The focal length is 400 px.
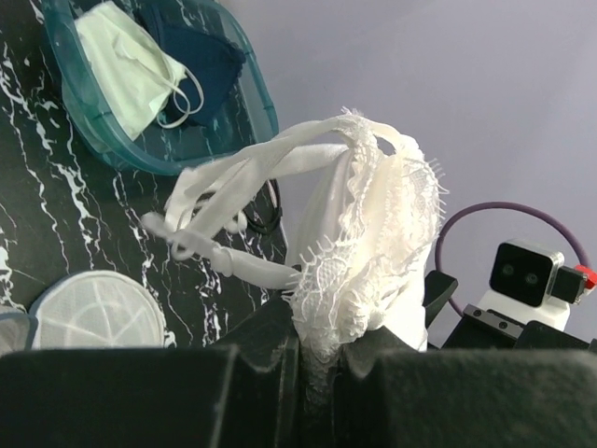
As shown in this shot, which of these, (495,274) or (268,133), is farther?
(268,133)

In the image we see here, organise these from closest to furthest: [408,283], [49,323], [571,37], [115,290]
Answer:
[408,283] → [49,323] → [115,290] → [571,37]

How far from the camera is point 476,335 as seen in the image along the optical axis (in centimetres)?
28.6

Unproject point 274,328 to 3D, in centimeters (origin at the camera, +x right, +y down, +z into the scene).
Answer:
(-0.5, 2.3, 8.9)

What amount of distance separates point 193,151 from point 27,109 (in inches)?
9.14

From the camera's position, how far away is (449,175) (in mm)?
698

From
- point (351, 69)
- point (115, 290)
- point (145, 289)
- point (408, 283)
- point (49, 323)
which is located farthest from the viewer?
point (351, 69)

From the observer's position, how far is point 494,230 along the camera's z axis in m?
0.673

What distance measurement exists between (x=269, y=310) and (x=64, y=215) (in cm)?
41.8

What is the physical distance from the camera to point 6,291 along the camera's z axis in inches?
14.91

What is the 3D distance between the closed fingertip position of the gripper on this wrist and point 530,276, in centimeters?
21.0

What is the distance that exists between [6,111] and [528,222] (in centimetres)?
72.2

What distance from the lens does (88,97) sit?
1.354ft

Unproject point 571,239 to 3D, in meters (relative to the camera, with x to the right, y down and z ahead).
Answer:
(0.438, 0.025, 0.616)

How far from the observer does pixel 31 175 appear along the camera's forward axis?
0.424m

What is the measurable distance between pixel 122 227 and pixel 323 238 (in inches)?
17.92

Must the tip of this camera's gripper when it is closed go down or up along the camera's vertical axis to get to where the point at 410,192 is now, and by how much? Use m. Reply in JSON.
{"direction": "up", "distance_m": 0.028}

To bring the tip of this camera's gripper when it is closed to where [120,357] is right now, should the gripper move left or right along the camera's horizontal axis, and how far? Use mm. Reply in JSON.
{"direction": "left", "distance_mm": 21}

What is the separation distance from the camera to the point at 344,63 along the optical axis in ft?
2.488

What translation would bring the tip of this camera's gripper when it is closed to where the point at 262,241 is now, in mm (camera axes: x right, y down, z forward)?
(-71, 12, 595)

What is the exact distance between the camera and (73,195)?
456 millimetres

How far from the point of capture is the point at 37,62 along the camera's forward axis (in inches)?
18.15

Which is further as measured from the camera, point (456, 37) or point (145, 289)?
point (456, 37)

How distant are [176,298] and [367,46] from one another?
1.793 ft

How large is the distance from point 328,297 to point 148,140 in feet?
1.764

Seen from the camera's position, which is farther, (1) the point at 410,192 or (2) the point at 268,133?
(2) the point at 268,133

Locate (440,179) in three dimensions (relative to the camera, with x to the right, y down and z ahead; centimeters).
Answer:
(25.4, -7.9, 70.5)
